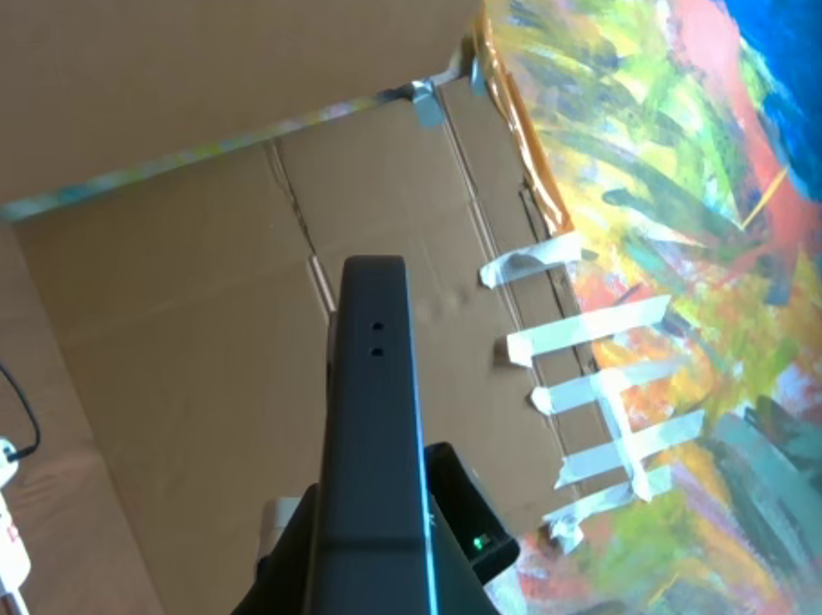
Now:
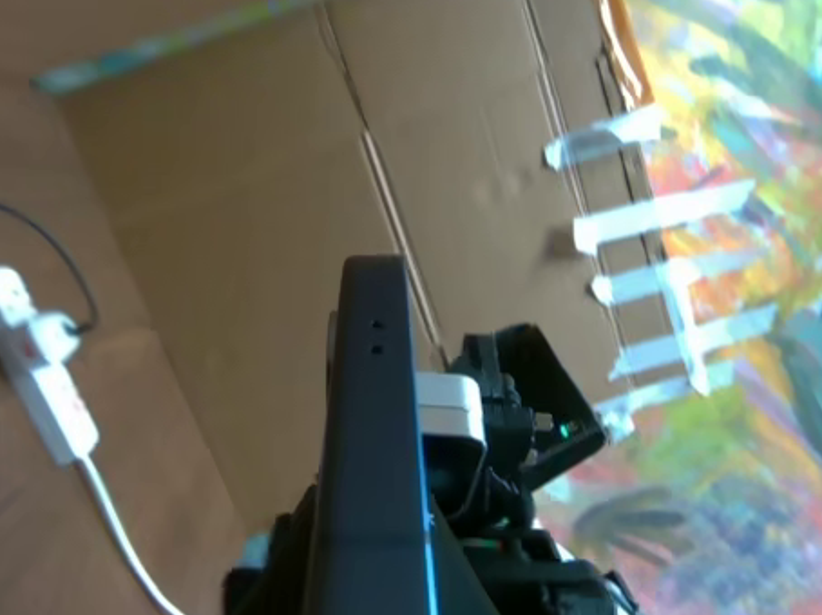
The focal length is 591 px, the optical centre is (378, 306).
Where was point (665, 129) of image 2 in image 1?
[586, 251]
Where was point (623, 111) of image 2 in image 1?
[548, 236]
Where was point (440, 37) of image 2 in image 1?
[381, 172]
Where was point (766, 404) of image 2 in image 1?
[706, 508]
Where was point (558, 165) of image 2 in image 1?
[493, 285]
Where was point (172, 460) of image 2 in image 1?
[110, 591]
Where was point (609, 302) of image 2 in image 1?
[548, 412]
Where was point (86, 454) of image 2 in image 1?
[16, 588]
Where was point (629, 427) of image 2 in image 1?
[578, 537]
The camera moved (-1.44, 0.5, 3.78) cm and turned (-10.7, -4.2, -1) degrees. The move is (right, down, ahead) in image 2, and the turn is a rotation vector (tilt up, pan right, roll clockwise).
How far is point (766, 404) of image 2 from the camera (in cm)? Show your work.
In image 1: (706, 508)
Lens distortion: small
Without the rotation = (706, 508) rotated by (10.7, 4.2, 1) degrees = (745, 403)
Disparity in x = 745 - 766 = -21 px
Pixels from centre = 745 - 378 = 367 px
Depth = (focal length * move right - pixels from centre * move ahead) / disparity = (591 * (-1.44) - 367 * 3.78) / (-21) = (-851.04 - 1387.26) / (-21) = -2238.3 / (-21) = 106.6 cm
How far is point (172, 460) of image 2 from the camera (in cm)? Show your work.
In image 1: (110, 591)
Lens distortion: small
Without the rotation = (110, 591) rotated by (10.7, 4.2, 1) degrees = (173, 455)
Disparity in y = 455 - 460 = -5 px, too small to triangulate
Estimated depth: about 85.8 cm
